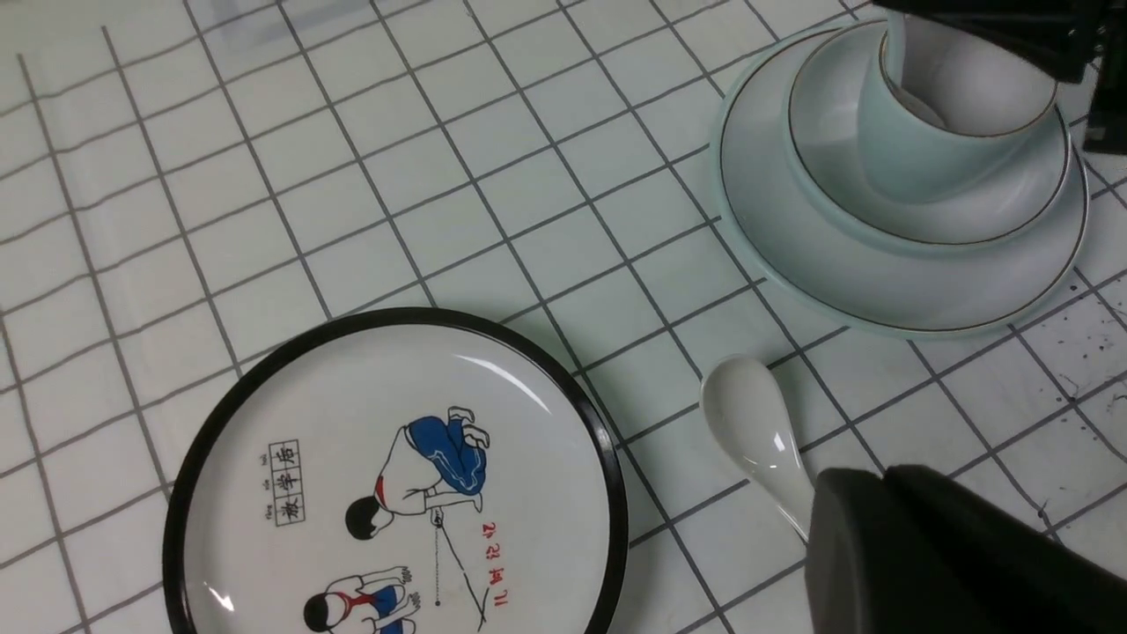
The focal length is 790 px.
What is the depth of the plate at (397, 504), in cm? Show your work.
Real size: about 18.3 cm
Opposite edges: (180, 471), (618, 471)
Size in pixels = 618 - 180 = 438 px
Depth = focal length * real size / size in pixels = 790 * 18.3 / 438 = 33.0 cm
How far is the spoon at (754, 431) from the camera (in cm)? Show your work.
Real size: about 8.3 cm
Opposite edges: (723, 360), (801, 538)
Size in pixels = sqrt((801 - 723)^2 + (538 - 360)^2) = 194 px
Depth = focal length * real size / size in pixels = 790 * 8.3 / 194 = 33.8 cm
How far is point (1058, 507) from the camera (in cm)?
34.8
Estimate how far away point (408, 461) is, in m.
0.351
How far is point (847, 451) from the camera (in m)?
0.358
